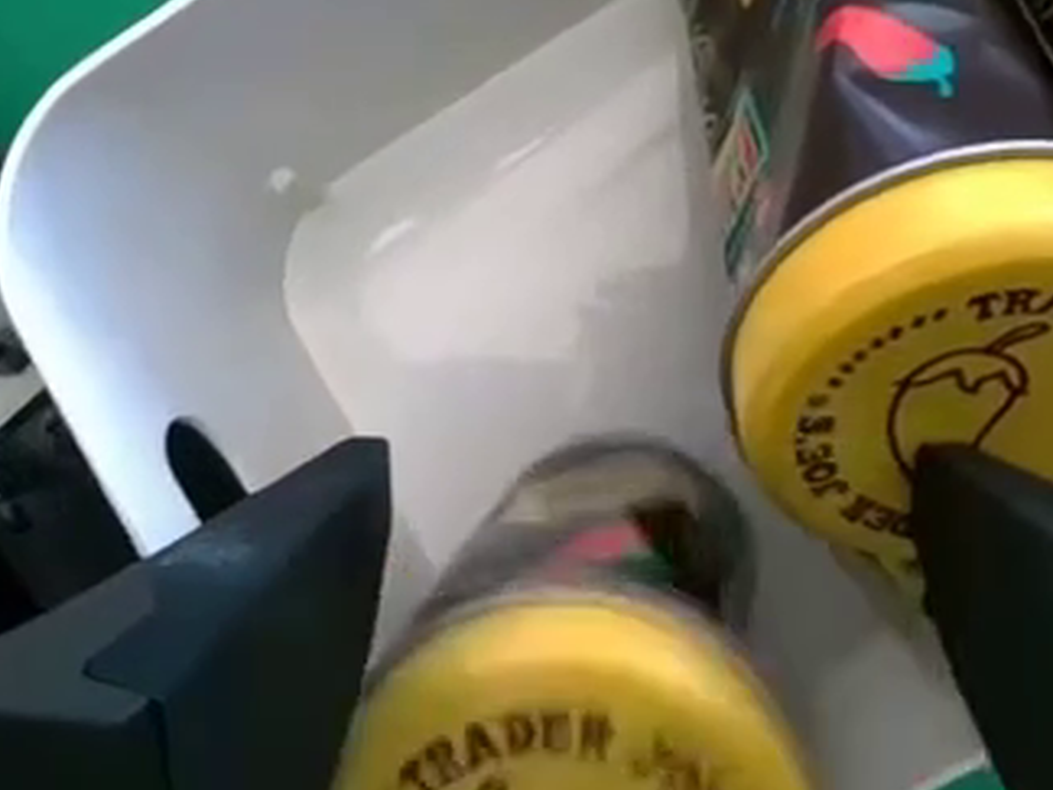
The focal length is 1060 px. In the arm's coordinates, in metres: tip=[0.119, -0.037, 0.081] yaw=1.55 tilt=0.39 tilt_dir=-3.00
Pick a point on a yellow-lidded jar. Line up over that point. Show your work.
Yellow-lidded jar: at (567, 687)
Spot straight below the gripper: (613, 424)
Gap right in the picture: about -0.005 m
Gap up in the picture: about -0.013 m
Picture right, in the arm's axes = (cos(yaw), sin(yaw)) = (cos(1.55), sin(1.55)) = (0.021, 1.000)
Picture up, in the arm's axes = (-sin(yaw), cos(yaw)) = (-1.000, 0.021)
Move = gap right * picture right + gap up * picture up = -0.005 * (0.021, 1.000) + (-0.013) * (-1.000, 0.021) = (0.013, -0.005) m
Goal = tip + move = (0.119, -0.037) + (0.013, -0.005) = (0.132, -0.042) m
Length of the move = sqrt(0.013^2 + (-0.005)^2) = 0.014 m
Lined up before moving (within 0.02 m)? 0.014 < 0.02, so yes
